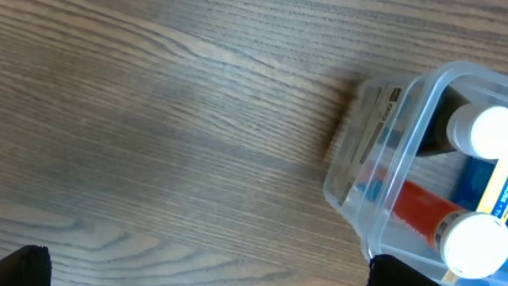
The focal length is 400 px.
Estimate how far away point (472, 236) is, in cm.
19.3
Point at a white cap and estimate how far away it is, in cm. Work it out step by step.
Location: (483, 127)
Endpoints: (481, 159), (486, 106)
Size in the image = √((486 - 481)² + (159 - 106)²) = 53 px
Real size ≈ 2.9 cm
Depth = focal length × real size / size in the image = 400 × 2.9 / 53 = 21.9 cm
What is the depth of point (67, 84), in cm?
29.4
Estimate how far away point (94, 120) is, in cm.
30.0
